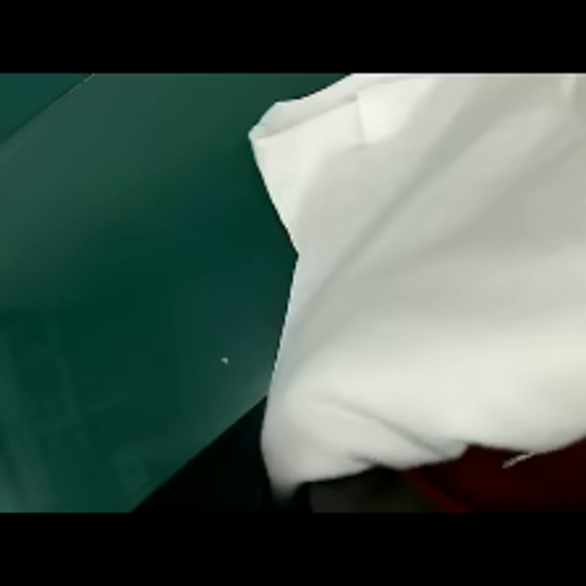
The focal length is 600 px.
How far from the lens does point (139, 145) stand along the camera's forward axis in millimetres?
404
